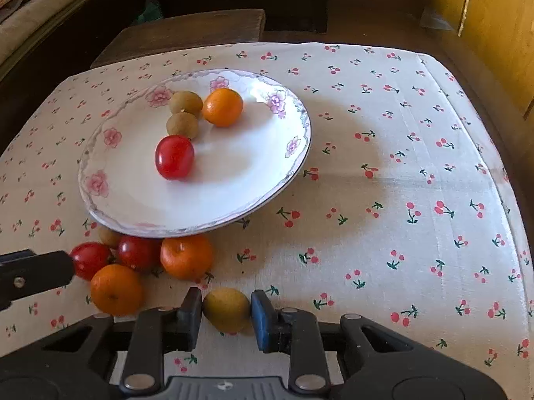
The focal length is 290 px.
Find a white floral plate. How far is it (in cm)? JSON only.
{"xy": [244, 162], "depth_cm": 22.0}
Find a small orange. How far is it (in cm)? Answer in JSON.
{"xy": [222, 107], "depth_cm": 22.5}
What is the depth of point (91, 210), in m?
0.185
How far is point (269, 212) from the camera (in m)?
0.201
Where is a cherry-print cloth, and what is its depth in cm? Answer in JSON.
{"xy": [398, 225], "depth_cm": 17.8}
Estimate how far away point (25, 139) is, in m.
0.314
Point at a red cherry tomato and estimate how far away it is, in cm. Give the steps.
Position in the image: (175, 153)
Edges: (174, 135), (174, 179)
Apparent size = 179 - 135 = 44 px
True size: about 3.3 cm
Distance from the camera = focal length * true size / apparent size = 290 * 3.3 / 44 = 21.8 cm
